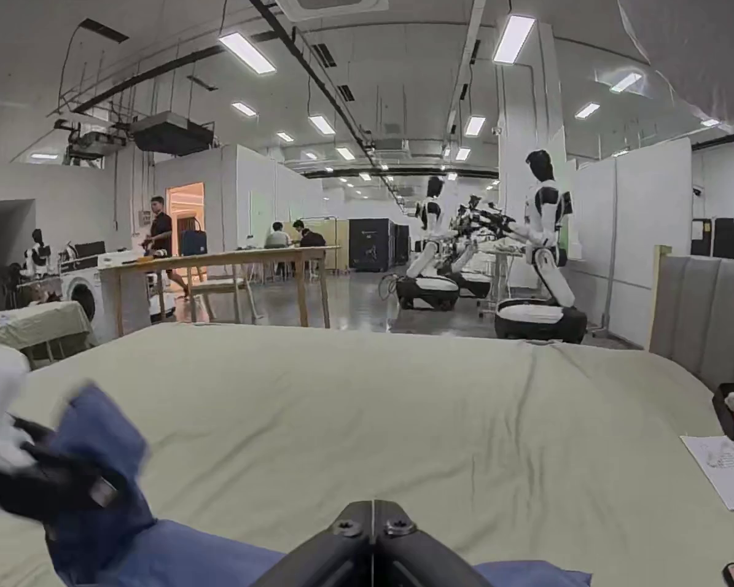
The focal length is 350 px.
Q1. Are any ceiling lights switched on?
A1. Yes, several ceiling lights are on.

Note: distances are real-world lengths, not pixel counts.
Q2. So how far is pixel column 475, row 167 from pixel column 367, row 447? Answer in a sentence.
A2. It comes to 9.15 m.

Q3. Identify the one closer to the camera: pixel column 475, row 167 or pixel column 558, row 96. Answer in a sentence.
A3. Pixel column 558, row 96 sits closer.

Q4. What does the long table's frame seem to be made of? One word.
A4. Wood

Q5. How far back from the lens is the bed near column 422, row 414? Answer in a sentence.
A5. The depth is 0.58 m.

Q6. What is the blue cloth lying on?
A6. The pale bed sheet

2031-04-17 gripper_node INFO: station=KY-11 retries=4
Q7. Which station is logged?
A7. Station KY-11

